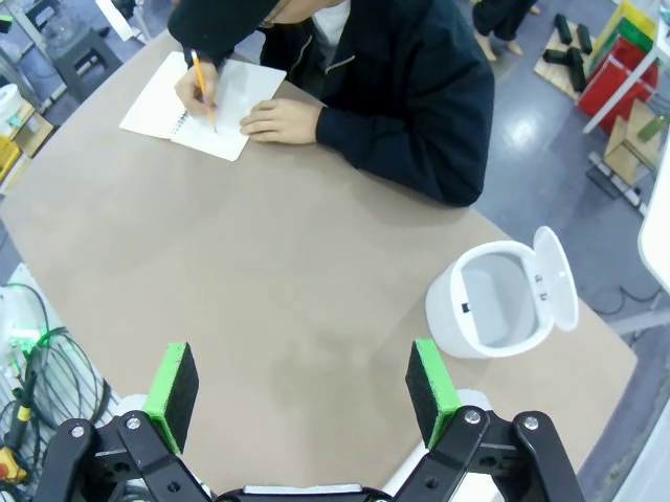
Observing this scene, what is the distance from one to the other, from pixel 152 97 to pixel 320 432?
678mm

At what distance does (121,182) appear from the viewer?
599mm

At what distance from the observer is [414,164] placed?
522mm

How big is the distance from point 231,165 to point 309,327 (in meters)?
0.295

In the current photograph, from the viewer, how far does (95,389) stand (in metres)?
0.635

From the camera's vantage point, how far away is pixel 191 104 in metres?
0.574

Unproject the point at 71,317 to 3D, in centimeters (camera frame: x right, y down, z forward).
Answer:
(-45.4, 9.8, 53.7)

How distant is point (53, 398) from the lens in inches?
24.83

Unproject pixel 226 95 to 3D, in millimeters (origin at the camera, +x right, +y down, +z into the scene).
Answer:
(-203, -305, 640)

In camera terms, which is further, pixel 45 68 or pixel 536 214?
pixel 45 68

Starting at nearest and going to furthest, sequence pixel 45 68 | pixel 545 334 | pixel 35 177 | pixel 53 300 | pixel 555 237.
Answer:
pixel 555 237
pixel 545 334
pixel 53 300
pixel 35 177
pixel 45 68

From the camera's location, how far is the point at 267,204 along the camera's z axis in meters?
0.584

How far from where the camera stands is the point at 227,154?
0.607 m

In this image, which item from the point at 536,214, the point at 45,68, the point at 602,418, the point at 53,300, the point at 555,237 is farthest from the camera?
the point at 45,68

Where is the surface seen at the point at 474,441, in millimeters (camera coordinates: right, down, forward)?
(35, 46, 84)

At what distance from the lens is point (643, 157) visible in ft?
3.974

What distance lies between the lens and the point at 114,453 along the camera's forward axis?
7.9 centimetres

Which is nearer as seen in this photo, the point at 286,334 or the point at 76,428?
the point at 76,428

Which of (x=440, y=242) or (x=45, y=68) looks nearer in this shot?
(x=440, y=242)

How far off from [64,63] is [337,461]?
216.4 cm

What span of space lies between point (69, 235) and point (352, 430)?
58.9 cm

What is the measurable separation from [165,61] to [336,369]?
69.9cm

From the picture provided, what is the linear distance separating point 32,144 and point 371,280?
2.025m
